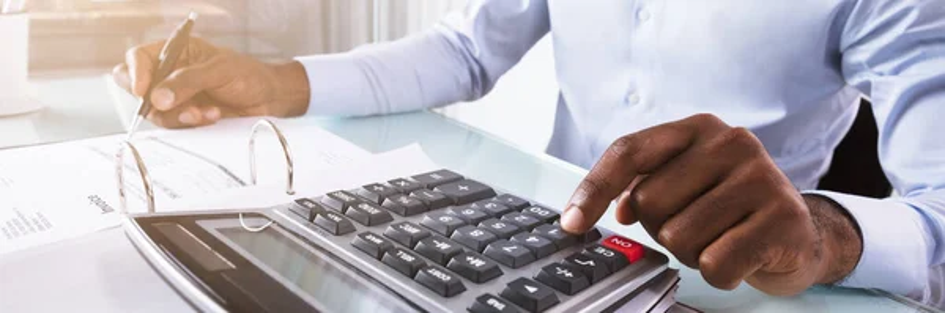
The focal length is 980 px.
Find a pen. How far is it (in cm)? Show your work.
Position in the image: (164, 68)
Edges: (126, 139), (192, 13)
Span in the image = sqrt((192 - 126)^2 + (139 - 13)^2) = 142 px
Physical span: about 12.5 cm
Distance from the camera = focal length * physical span / span in the image = 980 * 12.5 / 142 = 86.3 cm
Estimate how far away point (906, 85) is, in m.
0.74
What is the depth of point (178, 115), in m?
0.86
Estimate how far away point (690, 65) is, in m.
0.95
